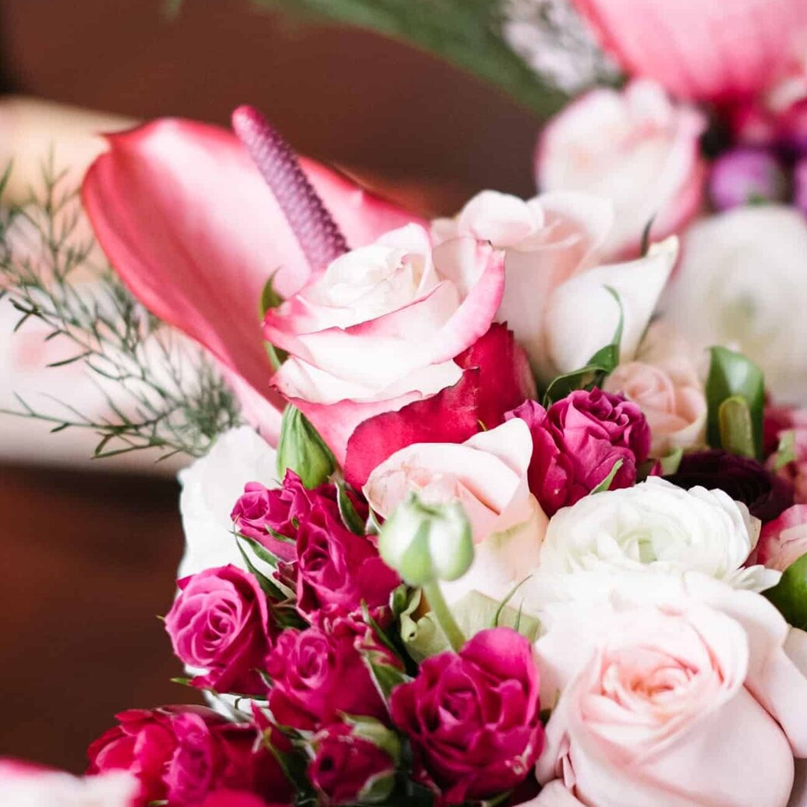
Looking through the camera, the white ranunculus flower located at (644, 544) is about 0.529 m away.
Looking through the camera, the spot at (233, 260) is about 0.628 m away.
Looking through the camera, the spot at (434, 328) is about 0.542 m away.
